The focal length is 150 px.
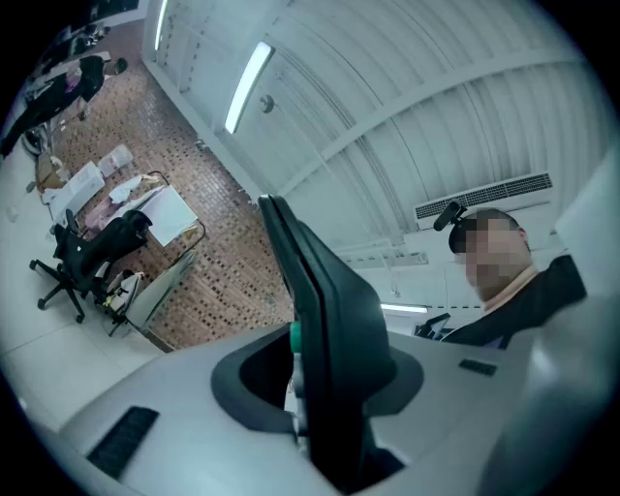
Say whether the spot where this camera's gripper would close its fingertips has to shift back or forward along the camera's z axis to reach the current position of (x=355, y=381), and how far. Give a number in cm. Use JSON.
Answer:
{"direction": "back", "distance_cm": 4.2}

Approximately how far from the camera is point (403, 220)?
5.486 feet

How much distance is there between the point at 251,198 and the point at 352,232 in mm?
1756

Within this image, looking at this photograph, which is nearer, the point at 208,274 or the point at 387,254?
the point at 208,274

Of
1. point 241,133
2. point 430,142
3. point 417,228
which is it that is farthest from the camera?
point 241,133

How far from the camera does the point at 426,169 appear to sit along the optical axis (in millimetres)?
1148

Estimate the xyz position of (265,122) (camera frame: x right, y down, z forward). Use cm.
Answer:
(-65.9, -175.3, 162.7)

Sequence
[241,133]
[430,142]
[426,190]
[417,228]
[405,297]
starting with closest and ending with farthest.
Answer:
[430,142]
[426,190]
[417,228]
[241,133]
[405,297]

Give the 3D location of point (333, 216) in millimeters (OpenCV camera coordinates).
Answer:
(323, -483, 2236)

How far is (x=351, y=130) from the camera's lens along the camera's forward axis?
3.714 feet

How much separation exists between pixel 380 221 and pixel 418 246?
24.45 inches

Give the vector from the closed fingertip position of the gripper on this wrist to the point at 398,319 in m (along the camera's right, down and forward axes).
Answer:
(1.919, 1.567, 2.717)

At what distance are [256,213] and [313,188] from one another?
3.348ft

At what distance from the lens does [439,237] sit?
48.12 inches

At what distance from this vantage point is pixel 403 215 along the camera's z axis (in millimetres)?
1637

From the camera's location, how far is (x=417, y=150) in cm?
108.6

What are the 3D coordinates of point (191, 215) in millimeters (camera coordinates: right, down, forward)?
(-1376, -362, 1356)

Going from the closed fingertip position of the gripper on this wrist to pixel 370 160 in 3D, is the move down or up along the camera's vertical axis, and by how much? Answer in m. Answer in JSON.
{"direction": "up", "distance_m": 1.009}

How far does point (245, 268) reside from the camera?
6.746 ft

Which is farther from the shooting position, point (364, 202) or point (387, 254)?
point (387, 254)

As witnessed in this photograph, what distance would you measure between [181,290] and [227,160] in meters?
2.11

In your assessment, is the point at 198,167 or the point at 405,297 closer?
the point at 198,167

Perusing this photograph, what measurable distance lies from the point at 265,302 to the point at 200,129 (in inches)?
125.69

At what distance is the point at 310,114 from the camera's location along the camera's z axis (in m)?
1.34

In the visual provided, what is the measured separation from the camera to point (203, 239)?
1.73m

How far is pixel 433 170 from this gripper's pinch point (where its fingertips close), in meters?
1.77

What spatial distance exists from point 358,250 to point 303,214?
113.2cm
